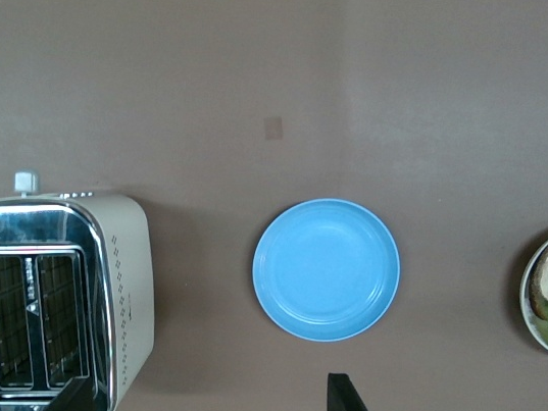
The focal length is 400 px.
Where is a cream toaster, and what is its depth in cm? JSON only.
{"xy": [52, 302], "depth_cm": 40.0}
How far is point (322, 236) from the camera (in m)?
0.547
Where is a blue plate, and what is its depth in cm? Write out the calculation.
Location: (326, 267)
Endpoints: (252, 270), (400, 270)
Apparent size = 400 - 252 = 148 px
Real size ≈ 20.1 cm
Distance from the camera = focal length * real size / apparent size = 400 * 20.1 / 148 = 54.3 cm
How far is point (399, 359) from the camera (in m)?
0.573
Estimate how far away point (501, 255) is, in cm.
54.8
